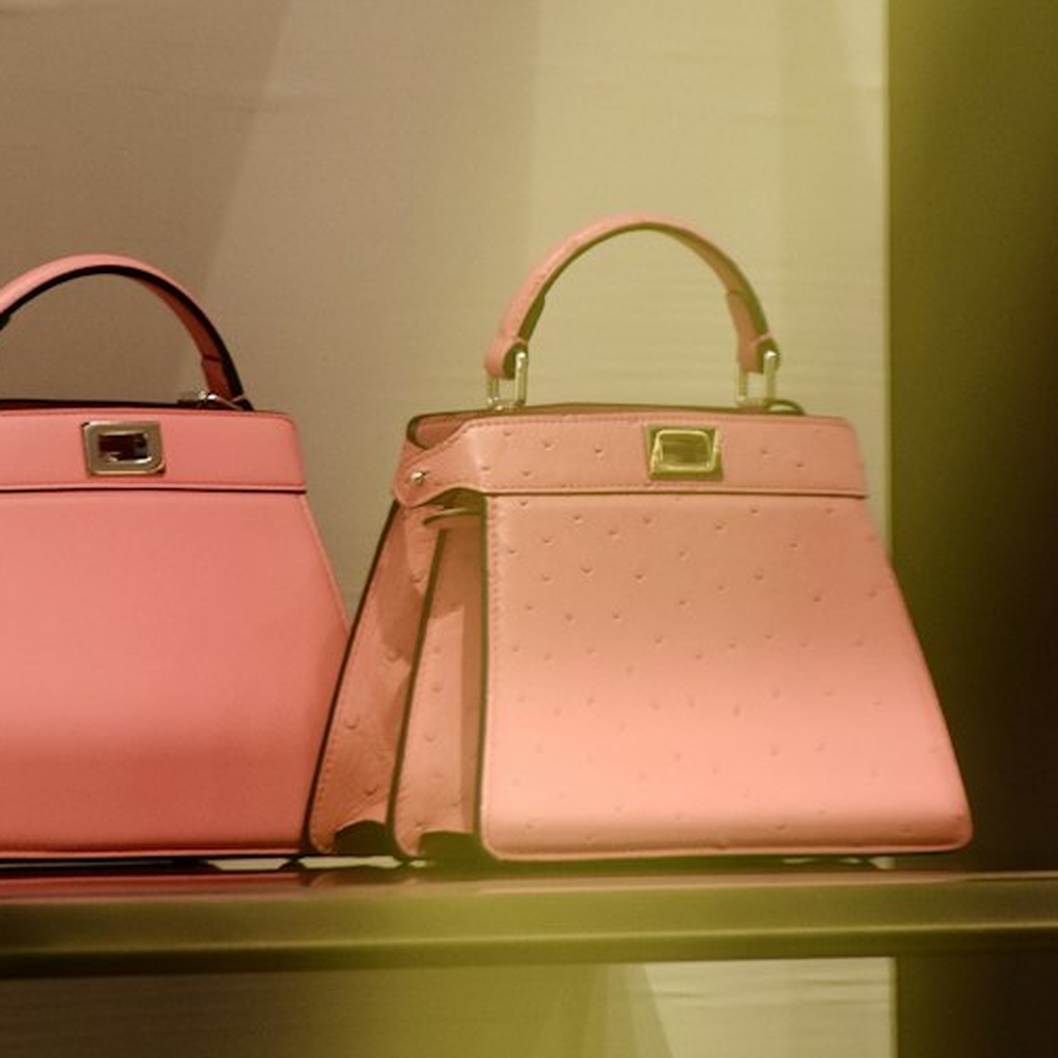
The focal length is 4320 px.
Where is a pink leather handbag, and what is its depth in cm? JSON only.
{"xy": [634, 629], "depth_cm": 177.8}
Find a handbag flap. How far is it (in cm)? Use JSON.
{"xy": [70, 453], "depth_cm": 179.4}
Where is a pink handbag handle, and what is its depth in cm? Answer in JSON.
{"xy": [7, 306], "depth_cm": 184.1}
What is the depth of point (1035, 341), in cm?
192.3
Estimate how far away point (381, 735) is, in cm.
179.7
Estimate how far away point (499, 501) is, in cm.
178.1
